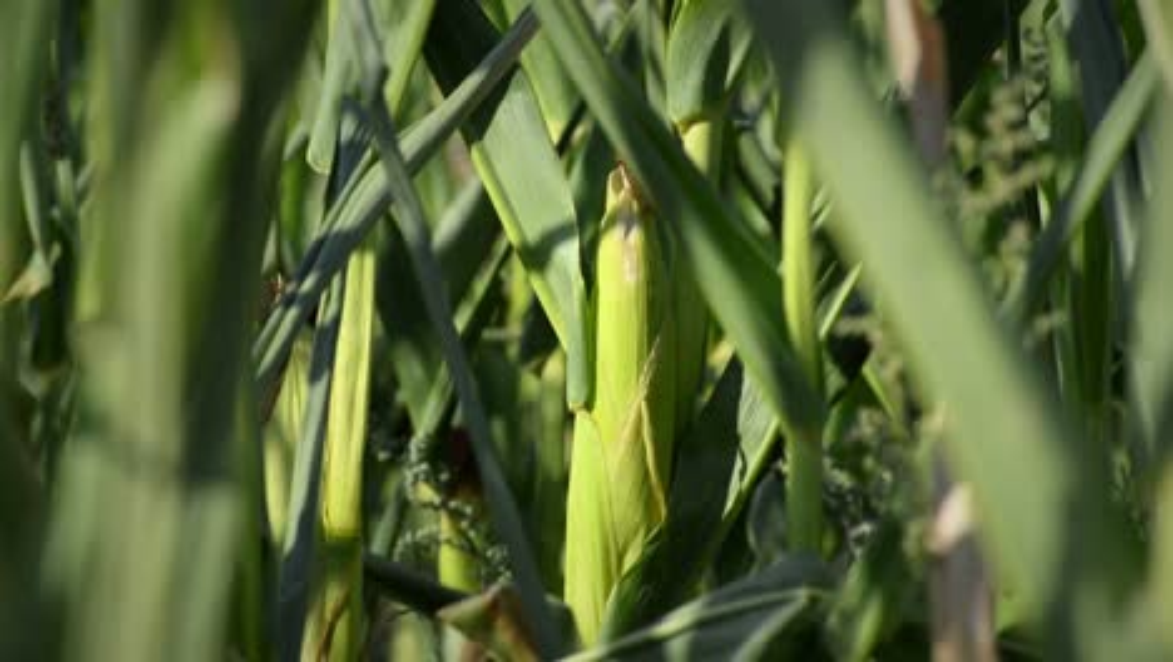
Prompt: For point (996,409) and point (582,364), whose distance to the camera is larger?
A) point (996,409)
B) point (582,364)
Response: B

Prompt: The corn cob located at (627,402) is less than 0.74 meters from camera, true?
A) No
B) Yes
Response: A

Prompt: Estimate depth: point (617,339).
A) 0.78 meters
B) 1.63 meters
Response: B

